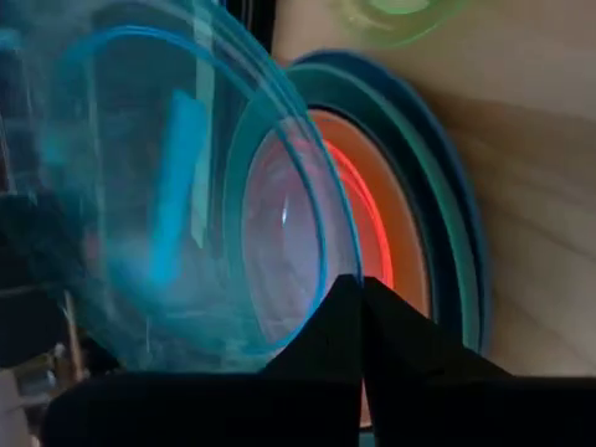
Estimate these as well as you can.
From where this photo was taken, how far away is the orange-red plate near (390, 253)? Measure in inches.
7.2in.
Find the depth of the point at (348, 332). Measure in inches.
About 2.8in from the camera.
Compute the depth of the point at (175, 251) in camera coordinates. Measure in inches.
It's 5.1in away.
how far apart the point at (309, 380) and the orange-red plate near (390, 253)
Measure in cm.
Best guess: 15.4cm.
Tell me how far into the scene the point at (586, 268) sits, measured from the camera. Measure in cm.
I'd say 14.1cm.
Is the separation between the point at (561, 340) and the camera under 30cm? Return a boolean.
True
